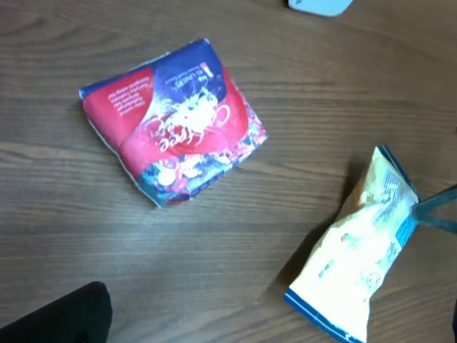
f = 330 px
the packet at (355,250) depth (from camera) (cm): 40.1
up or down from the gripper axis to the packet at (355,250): down
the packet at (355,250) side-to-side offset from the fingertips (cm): 9.6 to the right
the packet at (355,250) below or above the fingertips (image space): above
